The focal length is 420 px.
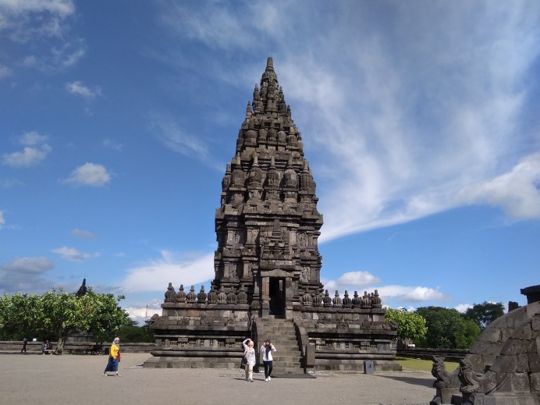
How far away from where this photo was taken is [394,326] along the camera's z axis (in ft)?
90.1

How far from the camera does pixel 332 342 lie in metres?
27.1

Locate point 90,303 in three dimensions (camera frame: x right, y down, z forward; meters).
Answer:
(-18.47, 10.38, 43.14)

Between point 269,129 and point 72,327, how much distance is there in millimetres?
28530

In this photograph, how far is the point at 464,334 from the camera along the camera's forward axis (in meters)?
76.8

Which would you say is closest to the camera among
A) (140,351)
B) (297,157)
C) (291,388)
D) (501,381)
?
(501,381)

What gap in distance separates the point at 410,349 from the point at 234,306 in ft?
109

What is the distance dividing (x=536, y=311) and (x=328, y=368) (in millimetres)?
18152

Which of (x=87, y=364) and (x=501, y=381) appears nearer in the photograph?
(x=501, y=381)

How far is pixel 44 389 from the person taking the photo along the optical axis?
13.9 meters

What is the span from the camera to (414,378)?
21.4 m

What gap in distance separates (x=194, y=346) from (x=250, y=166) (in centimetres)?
1825

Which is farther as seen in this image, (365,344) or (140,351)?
(140,351)

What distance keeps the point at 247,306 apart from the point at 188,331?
13.5 ft

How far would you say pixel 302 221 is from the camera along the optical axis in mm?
36429

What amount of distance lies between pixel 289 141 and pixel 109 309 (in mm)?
26505

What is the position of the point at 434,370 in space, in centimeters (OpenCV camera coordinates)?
(444, 454, 1130)

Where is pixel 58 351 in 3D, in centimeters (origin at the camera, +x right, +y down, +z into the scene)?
(-2058, 1453, 4079)

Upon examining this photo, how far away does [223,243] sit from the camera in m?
36.3

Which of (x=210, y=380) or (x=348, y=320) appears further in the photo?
(x=348, y=320)

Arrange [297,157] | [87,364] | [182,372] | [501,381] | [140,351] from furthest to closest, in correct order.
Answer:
[140,351], [297,157], [87,364], [182,372], [501,381]

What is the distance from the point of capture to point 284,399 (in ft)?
42.0

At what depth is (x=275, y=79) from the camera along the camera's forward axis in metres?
48.8
